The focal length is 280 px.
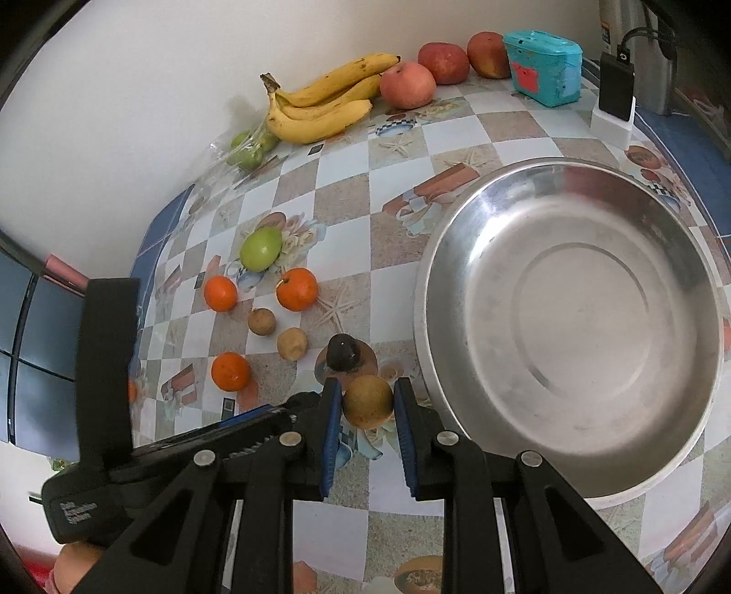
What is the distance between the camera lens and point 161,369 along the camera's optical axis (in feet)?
1.077

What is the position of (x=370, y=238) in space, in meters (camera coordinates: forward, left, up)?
(0.242, -0.005, 0.067)

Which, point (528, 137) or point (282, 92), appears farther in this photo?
point (282, 92)

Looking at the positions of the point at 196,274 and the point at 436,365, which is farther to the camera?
the point at 196,274

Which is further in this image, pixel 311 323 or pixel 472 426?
pixel 311 323

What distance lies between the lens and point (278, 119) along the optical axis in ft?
1.111

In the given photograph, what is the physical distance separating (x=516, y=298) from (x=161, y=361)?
44.8 centimetres

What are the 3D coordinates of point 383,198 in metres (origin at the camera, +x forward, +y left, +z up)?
(0.252, -0.018, 0.110)

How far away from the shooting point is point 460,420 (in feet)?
0.442

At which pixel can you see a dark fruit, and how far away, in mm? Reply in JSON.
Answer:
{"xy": [343, 352], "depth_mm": 193}

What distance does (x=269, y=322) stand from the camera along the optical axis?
23.9 centimetres

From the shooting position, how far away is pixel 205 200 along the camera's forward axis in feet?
1.498

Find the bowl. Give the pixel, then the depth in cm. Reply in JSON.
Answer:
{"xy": [570, 320], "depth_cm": 15.0}

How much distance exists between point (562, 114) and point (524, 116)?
5.2 cm

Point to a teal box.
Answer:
(543, 66)

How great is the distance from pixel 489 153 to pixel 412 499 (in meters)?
0.297

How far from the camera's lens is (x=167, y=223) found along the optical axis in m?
0.540

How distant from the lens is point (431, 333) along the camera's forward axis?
160 mm

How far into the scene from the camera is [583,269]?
6.09 inches

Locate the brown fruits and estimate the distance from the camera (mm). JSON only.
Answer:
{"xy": [292, 343], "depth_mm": 213}

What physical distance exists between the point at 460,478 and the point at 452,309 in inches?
5.11
